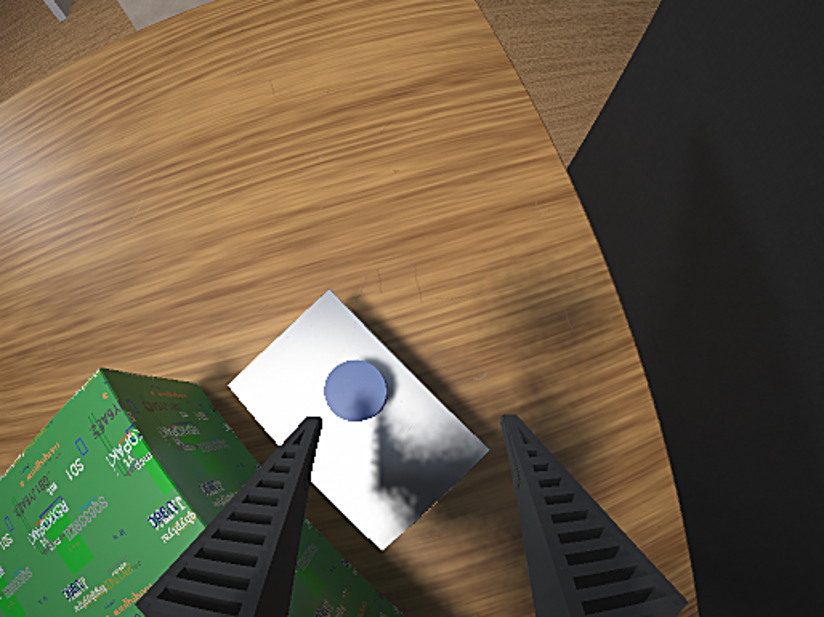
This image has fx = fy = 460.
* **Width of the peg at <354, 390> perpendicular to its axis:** 1.1 inches
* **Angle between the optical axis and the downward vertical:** 12 degrees
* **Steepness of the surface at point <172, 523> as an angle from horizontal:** 0 degrees
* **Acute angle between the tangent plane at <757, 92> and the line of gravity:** 0 degrees
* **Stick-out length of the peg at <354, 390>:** 0.7 inches
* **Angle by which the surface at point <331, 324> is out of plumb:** 90 degrees
